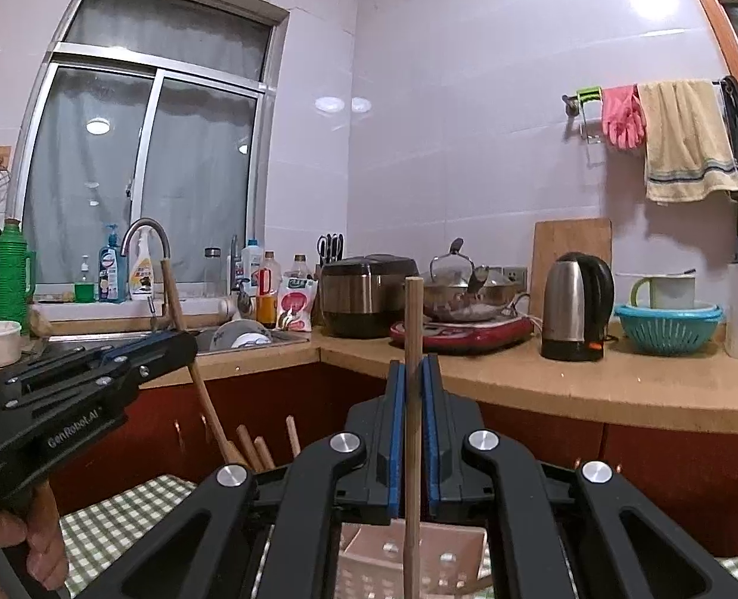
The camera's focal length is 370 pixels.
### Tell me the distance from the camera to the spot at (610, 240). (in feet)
2.9

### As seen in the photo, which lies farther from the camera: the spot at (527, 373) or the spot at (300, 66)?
spot at (300, 66)

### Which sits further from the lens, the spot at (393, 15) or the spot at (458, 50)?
spot at (393, 15)

